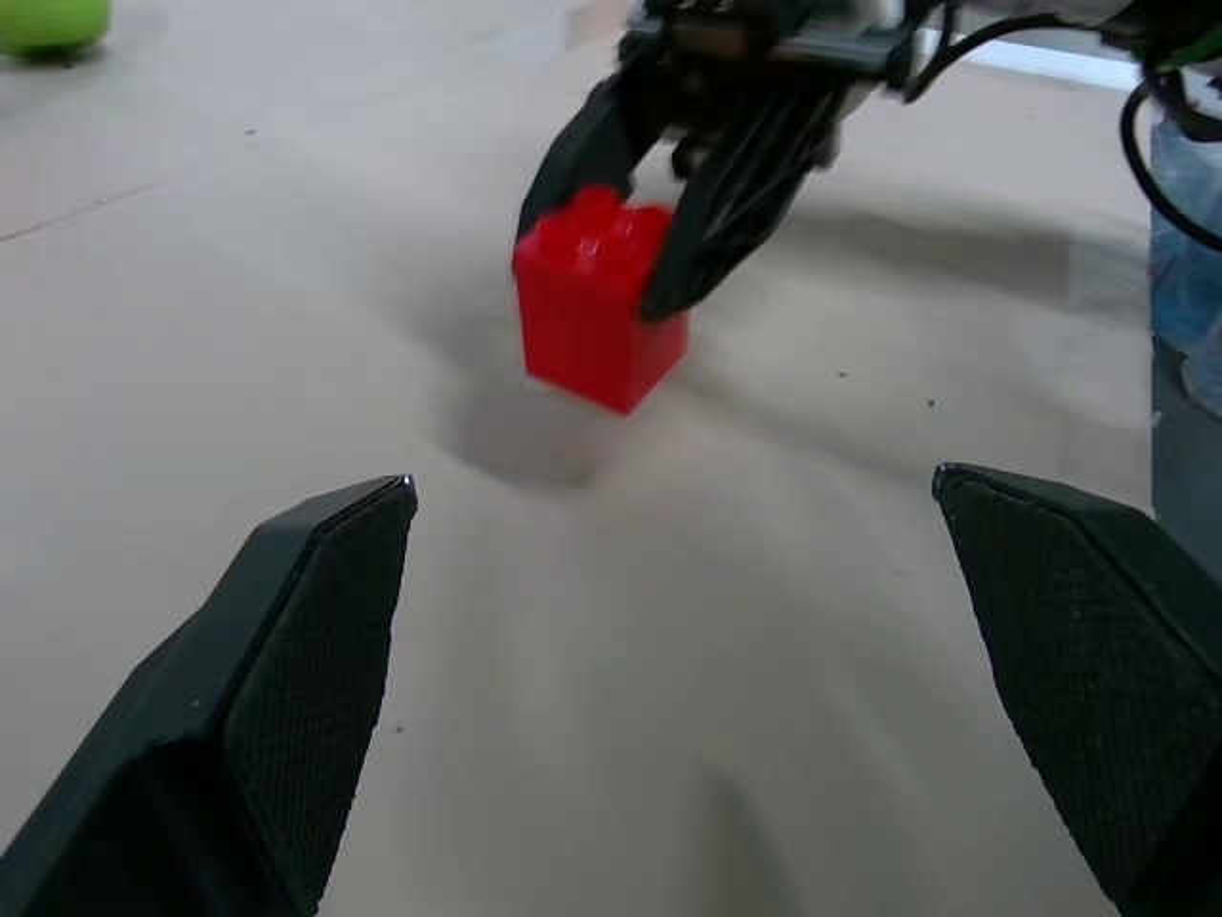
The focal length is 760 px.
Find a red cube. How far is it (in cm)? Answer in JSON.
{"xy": [583, 268], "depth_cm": 17.3}
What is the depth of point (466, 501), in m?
0.188
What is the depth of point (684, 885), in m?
0.126
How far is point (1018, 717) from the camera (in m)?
0.083
